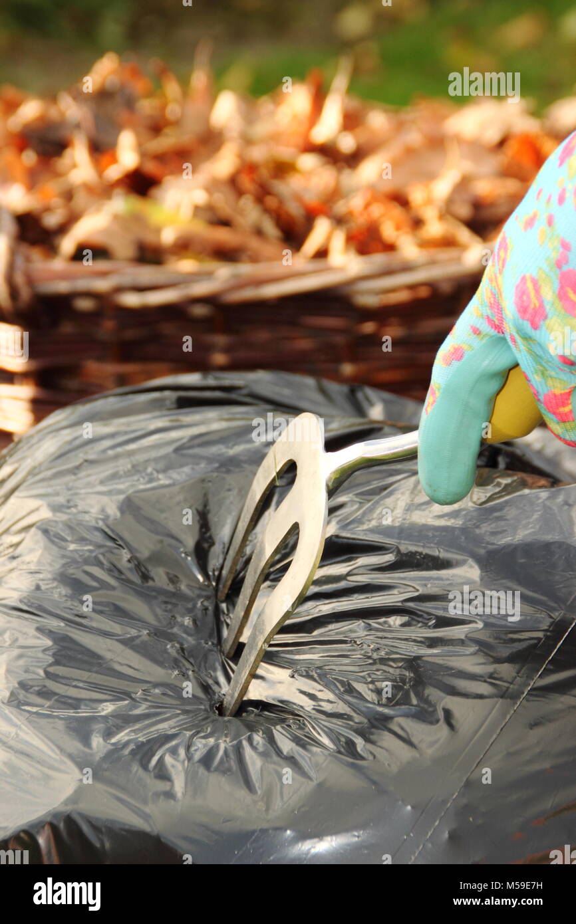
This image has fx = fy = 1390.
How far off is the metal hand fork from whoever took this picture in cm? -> 56.8
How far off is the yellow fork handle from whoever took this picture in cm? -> 51.4
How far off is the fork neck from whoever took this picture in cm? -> 54.9
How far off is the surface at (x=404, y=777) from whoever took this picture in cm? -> 51.0
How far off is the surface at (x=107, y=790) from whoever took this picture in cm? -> 50.8
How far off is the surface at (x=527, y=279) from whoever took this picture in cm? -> 45.3
